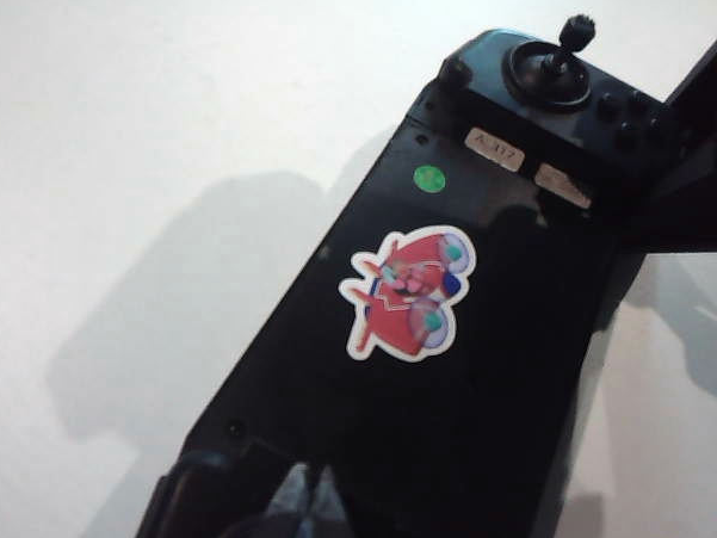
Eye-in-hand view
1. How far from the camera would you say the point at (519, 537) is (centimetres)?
12.1 centimetres, roughly.
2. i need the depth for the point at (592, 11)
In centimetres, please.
Approximately 27.1 centimetres.
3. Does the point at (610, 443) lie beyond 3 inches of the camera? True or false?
true
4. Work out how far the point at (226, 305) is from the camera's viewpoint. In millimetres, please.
It's about 163 millimetres away.
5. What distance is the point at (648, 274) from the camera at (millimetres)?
It's 210 millimetres away.
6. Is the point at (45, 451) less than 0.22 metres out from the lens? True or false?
true
